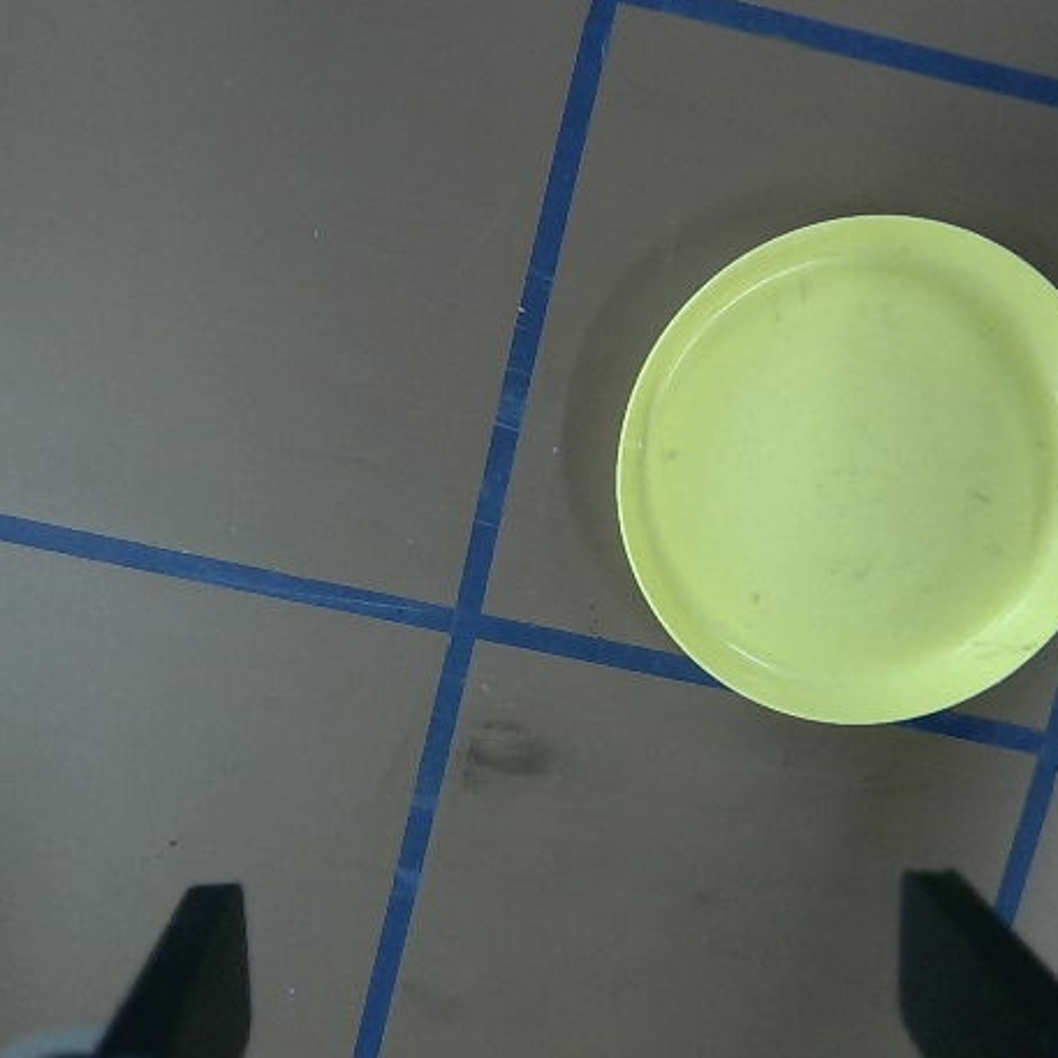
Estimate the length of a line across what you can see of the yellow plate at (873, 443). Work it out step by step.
Real size: about 18.4 cm
Opposite edges: (868, 218), (868, 721)
Size in pixels = 721 - 218 = 503 px
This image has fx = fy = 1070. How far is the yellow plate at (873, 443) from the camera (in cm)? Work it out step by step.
Depth = focal length * real size / size in pixels = 1070 * 18.4 / 503 = 39.1 cm
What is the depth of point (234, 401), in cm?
39.5
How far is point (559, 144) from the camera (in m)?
0.39
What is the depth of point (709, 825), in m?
0.42
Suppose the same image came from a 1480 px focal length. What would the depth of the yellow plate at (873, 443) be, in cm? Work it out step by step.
Depth = focal length * real size / size in pixels = 1480 * 18.4 / 503 = 54.1 cm
